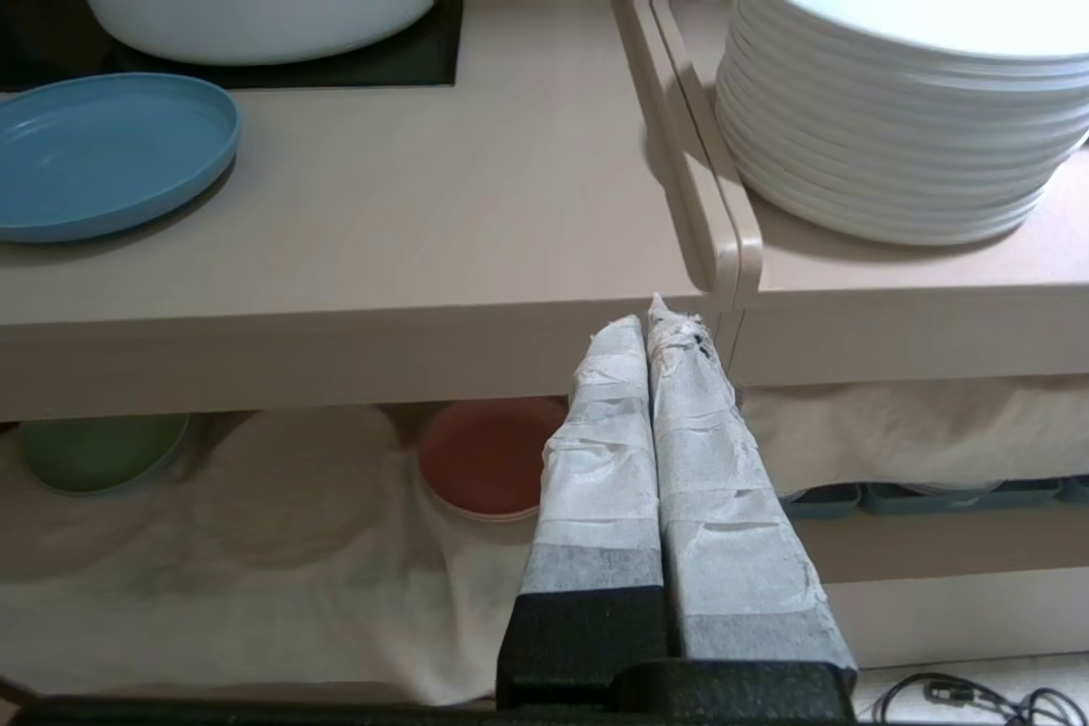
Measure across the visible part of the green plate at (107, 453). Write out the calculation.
True size ≈ 17.3 cm
Edges: (24, 458), (174, 450)
Apparent size = sqrt((174 - 24)^2 + (458 - 450)^2) = 150 px
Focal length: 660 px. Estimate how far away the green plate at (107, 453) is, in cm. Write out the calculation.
Depth = focal length * true size / apparent size = 660 * 17.3 / 150 = 76.1 cm
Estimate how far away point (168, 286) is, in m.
0.371
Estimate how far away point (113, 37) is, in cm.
55.6
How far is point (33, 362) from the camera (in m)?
0.375
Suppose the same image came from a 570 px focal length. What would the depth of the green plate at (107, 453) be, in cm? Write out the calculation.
Depth = focal length * true size / apparent size = 570 * 17.3 / 150 = 65.7 cm
